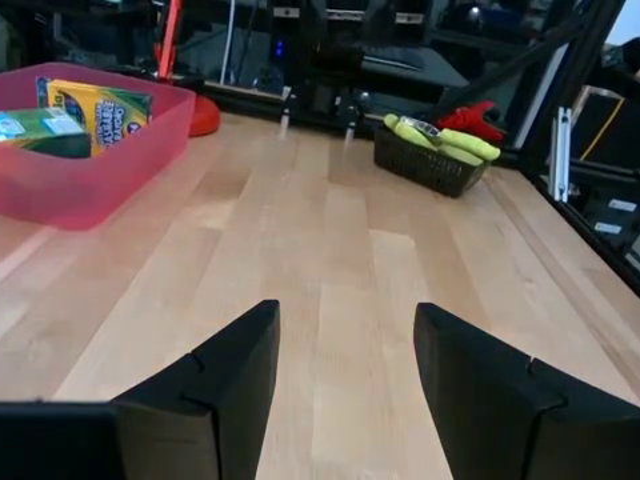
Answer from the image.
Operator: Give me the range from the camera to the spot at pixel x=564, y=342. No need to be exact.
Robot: 36 cm
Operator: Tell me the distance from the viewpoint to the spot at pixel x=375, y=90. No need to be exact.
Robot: 104 cm
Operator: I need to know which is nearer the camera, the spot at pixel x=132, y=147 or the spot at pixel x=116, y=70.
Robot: the spot at pixel x=132, y=147
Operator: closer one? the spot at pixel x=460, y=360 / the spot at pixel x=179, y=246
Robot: the spot at pixel x=460, y=360
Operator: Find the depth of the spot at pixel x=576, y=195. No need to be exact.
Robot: 76 cm
